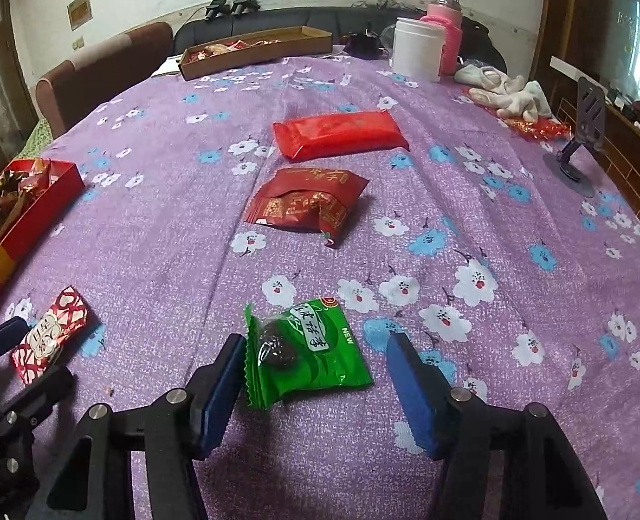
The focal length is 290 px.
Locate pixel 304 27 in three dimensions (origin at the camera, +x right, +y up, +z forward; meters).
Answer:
(-0.035, 0.581, 0.539)

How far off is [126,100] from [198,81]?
14.3 centimetres

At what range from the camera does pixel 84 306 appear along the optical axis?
12.5 centimetres

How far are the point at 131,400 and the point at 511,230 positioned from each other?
253 mm

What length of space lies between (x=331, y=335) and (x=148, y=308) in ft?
0.33

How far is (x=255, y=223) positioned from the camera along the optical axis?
172 millimetres

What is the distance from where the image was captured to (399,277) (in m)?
0.15

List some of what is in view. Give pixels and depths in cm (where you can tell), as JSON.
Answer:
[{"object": "dark red pouch", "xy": [307, 202], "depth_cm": 15.7}, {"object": "long bright red pack", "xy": [339, 132], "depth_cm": 22.0}, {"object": "brown cardboard box", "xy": [256, 51], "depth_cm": 42.1}, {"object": "green snack pack", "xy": [307, 355], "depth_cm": 10.5}, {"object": "pink bottle", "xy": [449, 35]}, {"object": "white tub", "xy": [416, 53], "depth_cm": 34.0}]

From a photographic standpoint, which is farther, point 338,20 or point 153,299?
point 338,20

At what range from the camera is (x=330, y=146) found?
0.22 metres

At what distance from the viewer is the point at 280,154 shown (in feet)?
0.72

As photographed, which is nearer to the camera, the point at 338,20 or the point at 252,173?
the point at 252,173

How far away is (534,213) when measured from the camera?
183 mm

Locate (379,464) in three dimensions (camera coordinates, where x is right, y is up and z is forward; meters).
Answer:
(0.024, -0.081, 0.090)

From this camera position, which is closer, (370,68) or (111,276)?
(111,276)

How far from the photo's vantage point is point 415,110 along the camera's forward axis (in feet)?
0.87

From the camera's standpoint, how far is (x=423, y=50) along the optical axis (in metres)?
0.33

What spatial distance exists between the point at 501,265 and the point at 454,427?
0.12 meters
